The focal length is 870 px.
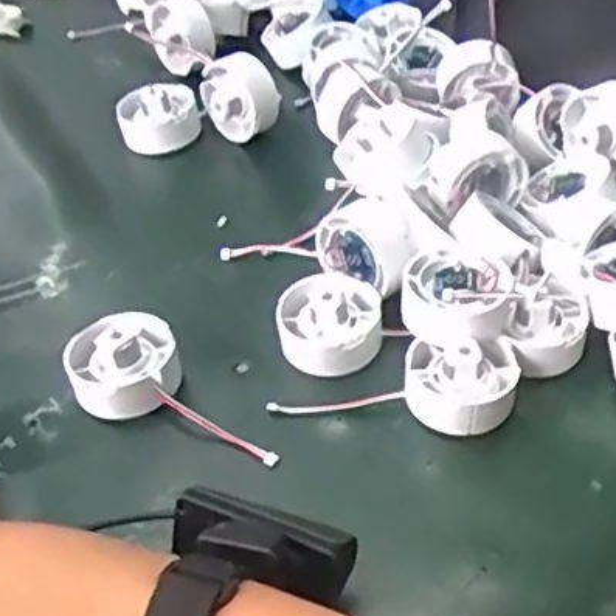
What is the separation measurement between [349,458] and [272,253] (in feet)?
0.543

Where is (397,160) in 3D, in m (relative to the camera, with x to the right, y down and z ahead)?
(0.053, -0.086, 0.513)

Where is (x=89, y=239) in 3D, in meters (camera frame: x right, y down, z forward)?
(-0.153, -0.048, 0.622)

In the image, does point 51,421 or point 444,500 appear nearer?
point 444,500

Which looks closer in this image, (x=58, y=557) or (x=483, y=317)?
(x=58, y=557)

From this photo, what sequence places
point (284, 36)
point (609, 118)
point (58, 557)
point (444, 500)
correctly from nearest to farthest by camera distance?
point (58, 557)
point (444, 500)
point (609, 118)
point (284, 36)

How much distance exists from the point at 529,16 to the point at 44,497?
1.403ft

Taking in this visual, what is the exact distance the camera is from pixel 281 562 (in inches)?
12.53

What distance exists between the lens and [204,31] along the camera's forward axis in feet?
2.181

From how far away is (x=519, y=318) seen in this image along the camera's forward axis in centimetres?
44.5

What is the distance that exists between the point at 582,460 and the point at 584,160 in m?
0.197

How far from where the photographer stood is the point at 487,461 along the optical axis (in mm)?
409

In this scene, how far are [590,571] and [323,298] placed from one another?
187mm

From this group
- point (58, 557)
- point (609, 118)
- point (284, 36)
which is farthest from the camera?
point (284, 36)

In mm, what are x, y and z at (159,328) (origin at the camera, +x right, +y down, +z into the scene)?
(-79, 11, 467)

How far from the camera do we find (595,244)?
453mm

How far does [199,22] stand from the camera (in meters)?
0.666

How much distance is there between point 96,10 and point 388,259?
0.526 m

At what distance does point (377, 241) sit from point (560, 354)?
0.364ft

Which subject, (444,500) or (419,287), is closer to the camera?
(444,500)

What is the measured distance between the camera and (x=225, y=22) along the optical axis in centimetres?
67.2

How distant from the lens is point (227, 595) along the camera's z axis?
0.953ft

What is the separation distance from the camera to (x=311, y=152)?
2.076 feet
